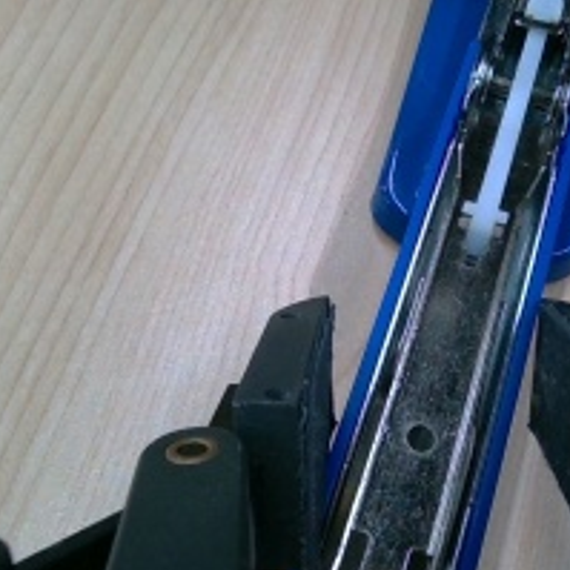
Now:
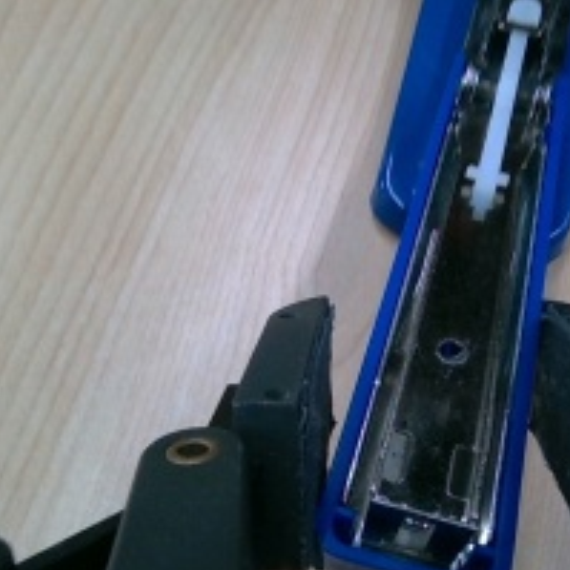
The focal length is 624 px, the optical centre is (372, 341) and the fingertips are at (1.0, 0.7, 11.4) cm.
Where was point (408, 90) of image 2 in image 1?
[414, 88]
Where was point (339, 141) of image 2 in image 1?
[341, 138]
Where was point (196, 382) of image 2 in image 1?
[176, 399]
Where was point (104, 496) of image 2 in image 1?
[71, 524]
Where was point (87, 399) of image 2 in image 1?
[56, 416]
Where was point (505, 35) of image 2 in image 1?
[523, 31]
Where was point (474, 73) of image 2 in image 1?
[488, 66]
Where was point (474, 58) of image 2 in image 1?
[489, 50]
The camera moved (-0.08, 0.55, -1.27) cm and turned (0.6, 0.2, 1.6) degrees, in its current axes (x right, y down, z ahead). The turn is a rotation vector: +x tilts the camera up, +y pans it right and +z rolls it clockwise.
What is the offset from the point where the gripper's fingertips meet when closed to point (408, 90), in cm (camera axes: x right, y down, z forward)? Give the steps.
Match in image 1: (414, 88)
Lens distortion: small
With the camera's turn undone = (414, 88) rotated by (-0.6, -0.2, -1.6) degrees = (405, 95)
Disparity in y = 95 − 90 = 5 px, too small to triangulate
Estimated depth ≈ 16.1 cm
Right of the camera = (x − centre x) × depth ÷ focal length = (408 − 372) × 16.1 ÷ 624 = 0.9 cm
Down from the camera = (y − centre y) × depth ÷ focal length = (90 − 341) × 16.1 ÷ 624 = -6.5 cm
Offset = (right, down, depth) − fingertips = (0.9, -6.5, 16.1) − (1.0, 0.7, 11.4) = (-0.1, -7.2, 4.7) cm
Between the fingers? no
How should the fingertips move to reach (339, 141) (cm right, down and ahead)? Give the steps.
Match in image 1: (341, 138)
Lens distortion: small
With the camera's turn undone = (341, 138) rotated by (-0.6, -0.2, -1.6) degrees = (333, 146)
Disparity in x = 333 − 339 = -6 px, too small to triangulate
Estimated depth ≈ 16.7 cm
Right of the camera = (x − centre x) × depth ÷ focal length = (339 − 372) × 16.7 ÷ 624 = -0.9 cm
Down from the camera = (y − centre y) × depth ÷ focal length = (141 − 341) × 16.7 ÷ 624 = -5.4 cm
Offset = (right, down, depth) − fingertips = (-0.9, -5.4, 16.7) − (1.0, 0.7, 11.4) = (-1.9, -6.1, 5.3) cm
Between the fingers? no
